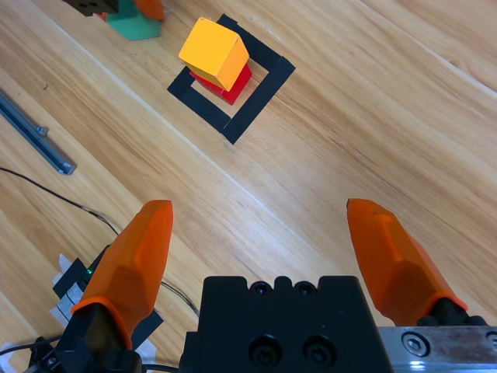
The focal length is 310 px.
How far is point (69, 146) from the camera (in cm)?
37.3
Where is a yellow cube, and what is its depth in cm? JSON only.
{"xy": [215, 52], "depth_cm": 24.7}
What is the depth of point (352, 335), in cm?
6.8
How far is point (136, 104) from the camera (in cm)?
35.3
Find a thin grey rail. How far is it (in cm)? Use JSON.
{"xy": [36, 130], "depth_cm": 36.9}
